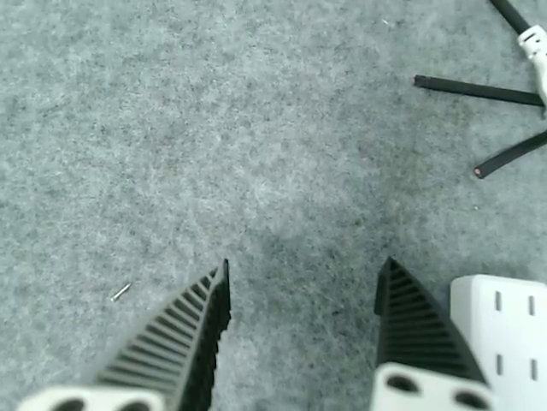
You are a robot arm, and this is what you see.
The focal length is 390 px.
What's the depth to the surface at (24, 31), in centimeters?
It's 15.4 centimeters away.
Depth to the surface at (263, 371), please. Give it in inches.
Looks like 5.8 inches.
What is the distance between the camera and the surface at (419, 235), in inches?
It's about 5.9 inches away.
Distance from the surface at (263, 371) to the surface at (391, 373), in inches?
Best guess: 3.2 inches.
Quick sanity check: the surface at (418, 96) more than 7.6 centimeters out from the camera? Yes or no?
Yes.
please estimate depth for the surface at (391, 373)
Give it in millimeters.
About 74 millimeters.
